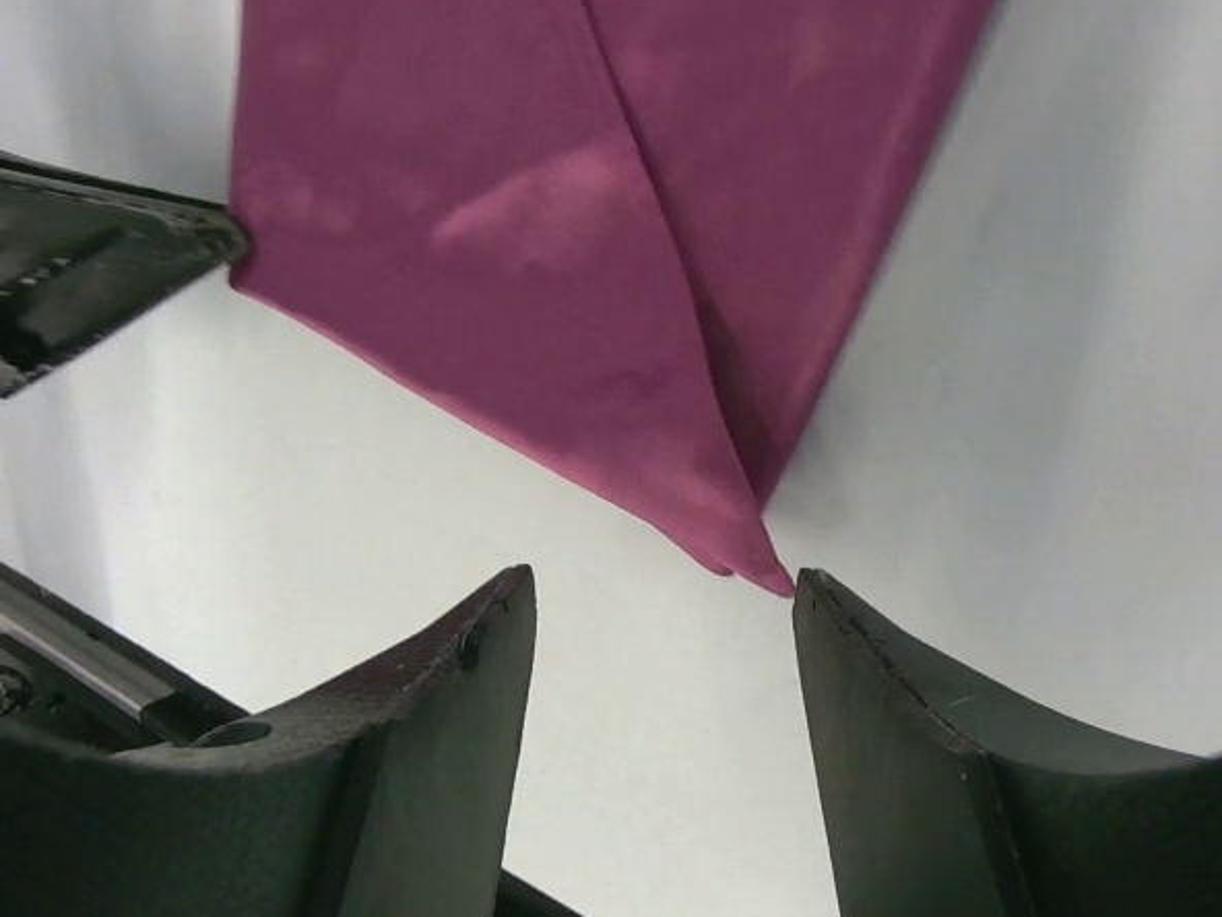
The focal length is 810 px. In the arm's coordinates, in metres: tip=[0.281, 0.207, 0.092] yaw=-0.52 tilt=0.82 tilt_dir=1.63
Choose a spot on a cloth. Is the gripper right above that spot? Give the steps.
Cloth: at (599, 215)
Spot straight below the gripper: (809, 500)
Offset right in the picture ≈ -0.057 m
Offset up in the picture ≈ 0.073 m
Picture right, in the arm's axes = (cos(yaw), sin(yaw)) = (cos(-0.52), sin(-0.52)) = (0.868, -0.497)
Picture up, in the arm's axes = (-sin(yaw), cos(yaw)) = (0.497, 0.868)
Move = offset right × picture right + offset up × picture up = -0.057 × (0.868, -0.497) + 0.073 × (0.497, 0.868) = (-0.013, 0.092) m
New position = tip + move = (0.281, 0.207) + (-0.013, 0.092) = (0.268, 0.299) m
Length of the move = √((-0.013)² + 0.092²) = 0.093 m
Lined up (within 0.02 m)? 0.093 ≥ 0.02, so no
